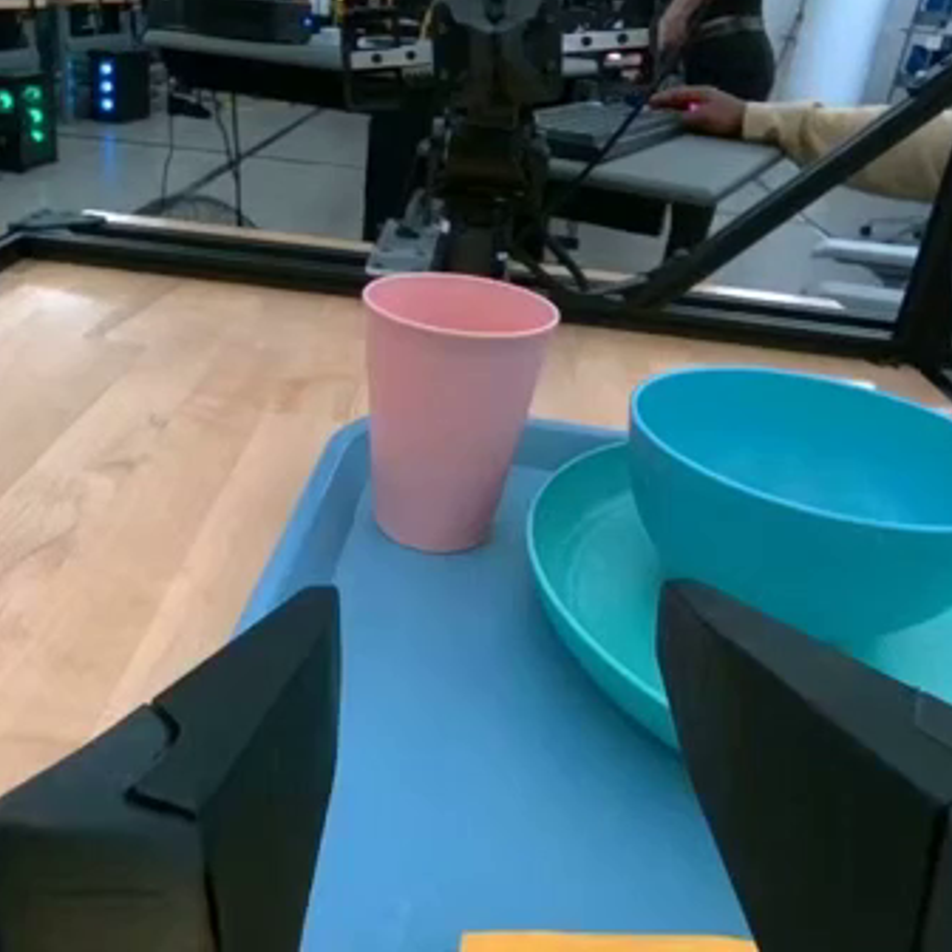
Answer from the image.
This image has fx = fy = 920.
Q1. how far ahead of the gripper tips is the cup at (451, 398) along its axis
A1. 27 cm

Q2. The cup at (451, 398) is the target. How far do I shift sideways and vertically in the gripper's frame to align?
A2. Right by 1 cm, down by 5 cm

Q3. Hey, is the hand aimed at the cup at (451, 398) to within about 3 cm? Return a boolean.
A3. False

